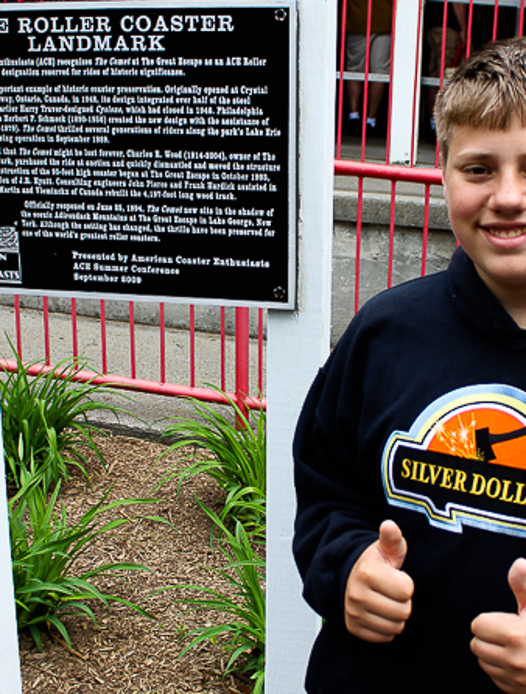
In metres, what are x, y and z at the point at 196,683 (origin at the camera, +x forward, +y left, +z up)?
(2.85, 0.20, -1.00)

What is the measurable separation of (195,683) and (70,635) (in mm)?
456

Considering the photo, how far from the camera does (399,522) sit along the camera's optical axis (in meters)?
1.41

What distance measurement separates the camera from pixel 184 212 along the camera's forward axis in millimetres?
1943

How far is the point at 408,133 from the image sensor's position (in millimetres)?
7302

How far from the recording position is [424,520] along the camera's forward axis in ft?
4.52

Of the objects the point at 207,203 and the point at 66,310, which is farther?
the point at 66,310

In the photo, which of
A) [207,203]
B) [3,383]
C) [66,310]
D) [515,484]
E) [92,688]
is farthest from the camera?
[66,310]

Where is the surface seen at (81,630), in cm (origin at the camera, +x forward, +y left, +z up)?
(306, 57, -90)

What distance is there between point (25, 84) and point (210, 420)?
93.1 inches

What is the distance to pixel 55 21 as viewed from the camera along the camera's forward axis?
6.37ft

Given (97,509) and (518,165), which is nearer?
(518,165)

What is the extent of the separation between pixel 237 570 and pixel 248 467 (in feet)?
1.50

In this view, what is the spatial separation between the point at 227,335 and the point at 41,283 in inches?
157

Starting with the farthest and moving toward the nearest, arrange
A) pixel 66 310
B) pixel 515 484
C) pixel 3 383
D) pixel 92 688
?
pixel 66 310, pixel 3 383, pixel 92 688, pixel 515 484

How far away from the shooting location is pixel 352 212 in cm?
634

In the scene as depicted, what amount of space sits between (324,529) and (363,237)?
4.90 meters

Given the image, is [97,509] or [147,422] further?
[147,422]

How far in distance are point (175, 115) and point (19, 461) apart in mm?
2303

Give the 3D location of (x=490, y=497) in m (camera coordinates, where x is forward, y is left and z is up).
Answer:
(1.33, -0.31, -0.21)

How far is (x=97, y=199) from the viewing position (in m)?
2.00

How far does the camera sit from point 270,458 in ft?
6.58

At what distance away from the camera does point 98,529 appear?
338cm
